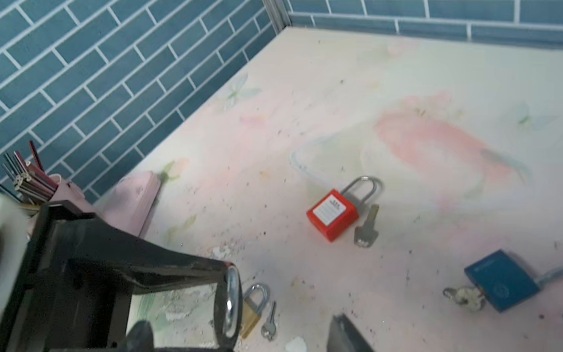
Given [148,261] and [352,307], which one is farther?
[352,307]

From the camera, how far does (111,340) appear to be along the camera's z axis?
7.23 inches

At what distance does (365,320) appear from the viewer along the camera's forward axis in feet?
1.138

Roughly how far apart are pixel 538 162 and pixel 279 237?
0.921 feet

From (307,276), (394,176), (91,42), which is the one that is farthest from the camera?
(91,42)

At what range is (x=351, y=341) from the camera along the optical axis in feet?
0.289

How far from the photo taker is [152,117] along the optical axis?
0.724 m

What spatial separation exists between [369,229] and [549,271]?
0.148 metres

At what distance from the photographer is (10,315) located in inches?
5.56

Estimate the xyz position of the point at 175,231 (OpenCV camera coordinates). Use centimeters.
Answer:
(-16.5, 8.0, 51.2)

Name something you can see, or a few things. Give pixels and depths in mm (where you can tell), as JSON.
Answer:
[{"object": "small brass padlock", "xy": [250, 319]}, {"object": "red padlock", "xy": [333, 215], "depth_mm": 405}, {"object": "blue padlock", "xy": [499, 279], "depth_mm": 317}]

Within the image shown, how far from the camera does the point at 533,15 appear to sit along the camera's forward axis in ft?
1.576

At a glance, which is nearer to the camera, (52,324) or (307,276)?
(52,324)

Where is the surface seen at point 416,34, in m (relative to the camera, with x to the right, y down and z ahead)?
(0.238, -0.240, 0.627)

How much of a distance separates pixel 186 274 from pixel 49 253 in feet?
0.225

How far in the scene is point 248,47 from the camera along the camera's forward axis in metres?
0.827

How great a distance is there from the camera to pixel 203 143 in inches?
24.78

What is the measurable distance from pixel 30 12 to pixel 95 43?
4.51 inches
